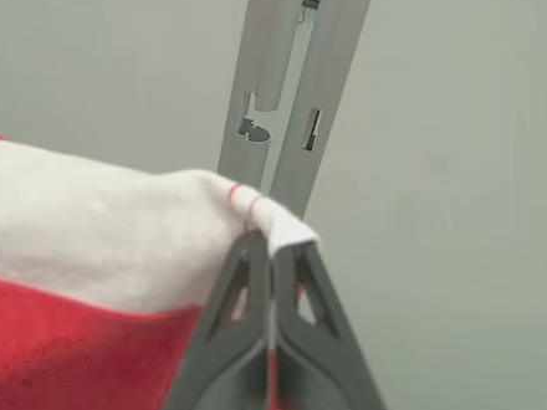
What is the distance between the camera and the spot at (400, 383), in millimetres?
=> About 606 millimetres.
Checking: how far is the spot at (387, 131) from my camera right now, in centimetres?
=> 47.5 centimetres or so.
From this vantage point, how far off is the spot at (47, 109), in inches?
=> 20.0 inches from the camera.
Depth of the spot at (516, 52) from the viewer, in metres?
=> Somewhere near 0.433 metres.
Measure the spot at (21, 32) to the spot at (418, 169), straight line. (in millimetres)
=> Around 331 millimetres, point to point.
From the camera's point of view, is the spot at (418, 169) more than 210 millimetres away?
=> yes
